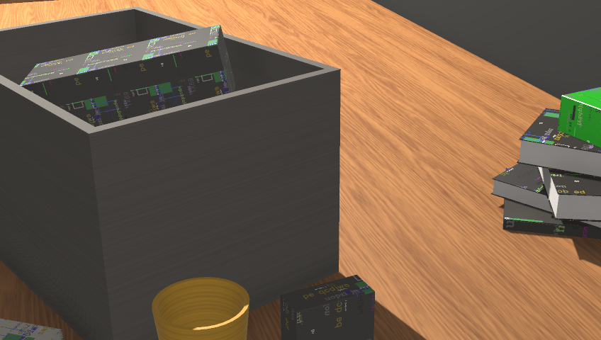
From the lens, the box seen at (137,76) is about 789 mm away.
Checking the surface at (568,86) against the surface at (83,244), the farther from the camera turns out to be the surface at (568,86).
The box seen at (137,76) lies at a distance from the surface at (10,195) of about 173 mm.
The surface at (166,214) has a depth from the camera of 699 mm.
